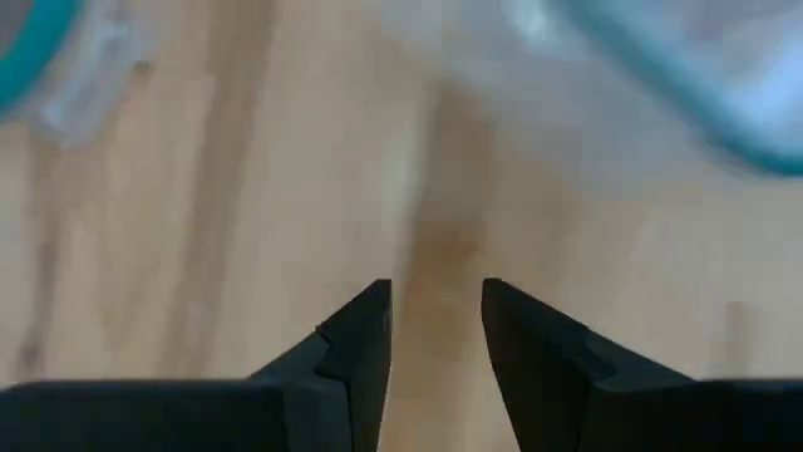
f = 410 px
To center the round teal-rimmed lid at (34, 48) on the gripper's axis, what sideways and vertical motion is required?
Left by 0.164 metres and up by 0.069 metres
If the hand keeps moving straight where it points, how far until the fingertips are level with the round teal-rimmed lid at (34, 48)?
0.085 metres
